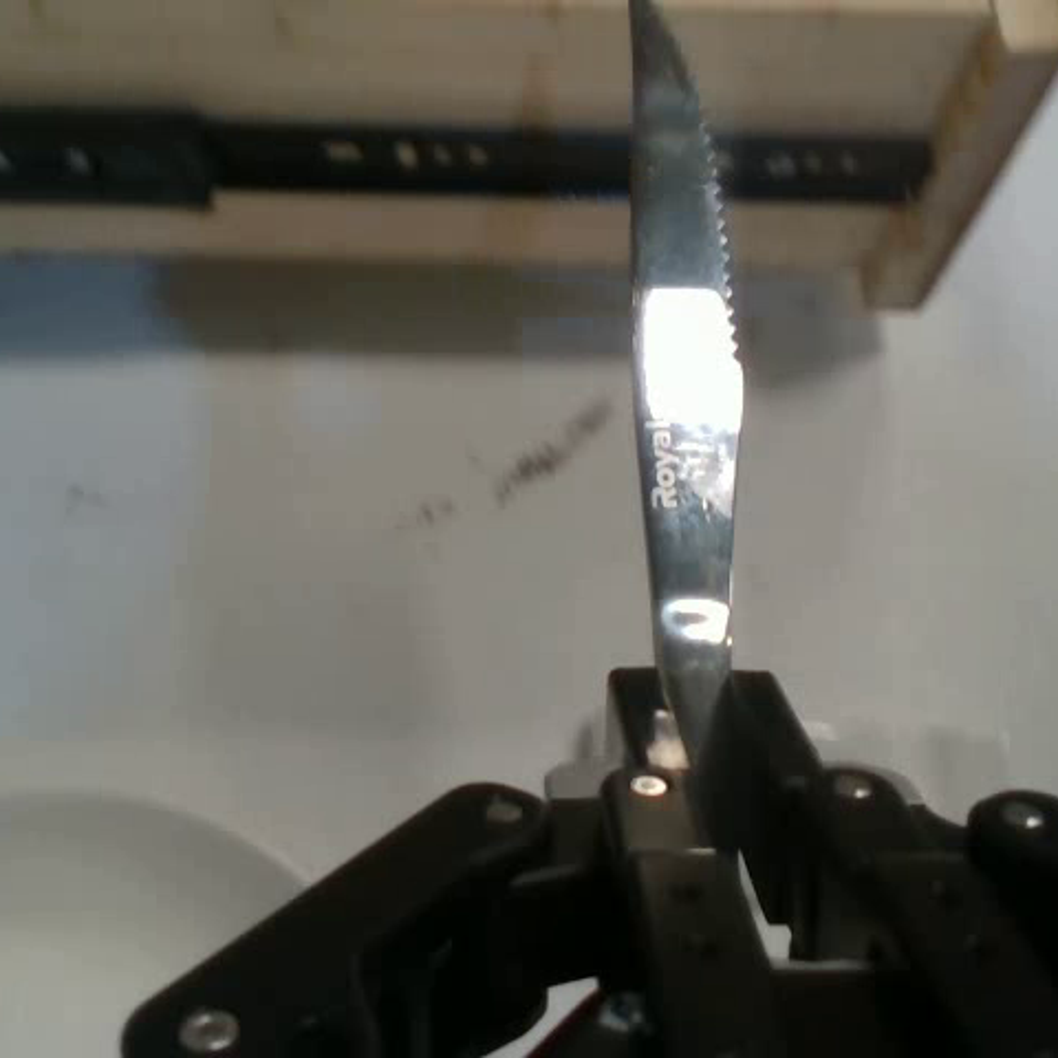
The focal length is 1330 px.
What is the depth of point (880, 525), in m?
0.380
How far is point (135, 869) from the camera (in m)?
0.315
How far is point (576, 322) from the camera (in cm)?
40.6
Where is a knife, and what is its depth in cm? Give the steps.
Location: (684, 331)
Opposite edges: (636, 384), (742, 380)
Span in the image = √((742 − 636)² + (384 − 380)²) = 106 px
Real span ≈ 1.4 cm
Depth = focal length × real span ÷ span in the image = 1330 × 1.4 ÷ 106 = 17.6 cm
